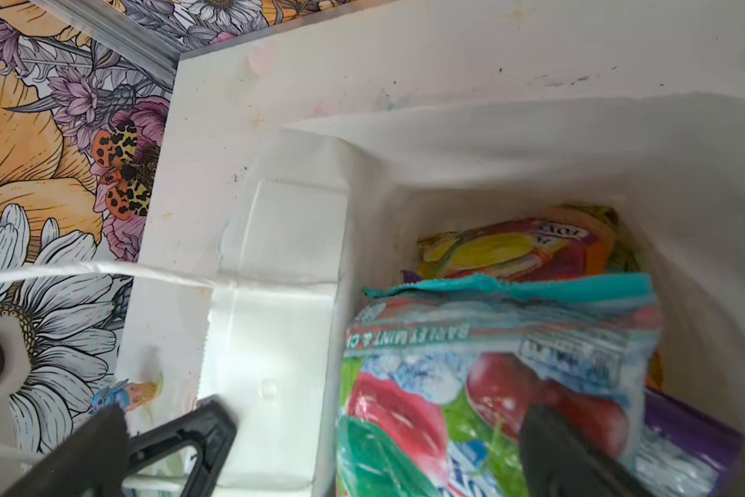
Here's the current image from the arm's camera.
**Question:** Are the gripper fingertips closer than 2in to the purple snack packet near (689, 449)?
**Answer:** Nope

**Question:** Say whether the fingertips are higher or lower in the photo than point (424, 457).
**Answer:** Higher

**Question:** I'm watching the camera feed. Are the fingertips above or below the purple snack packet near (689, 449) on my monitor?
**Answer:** Above

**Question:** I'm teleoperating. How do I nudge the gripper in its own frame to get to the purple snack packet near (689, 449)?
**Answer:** 4.4in to the right / 1.2in down / 0.5in forward

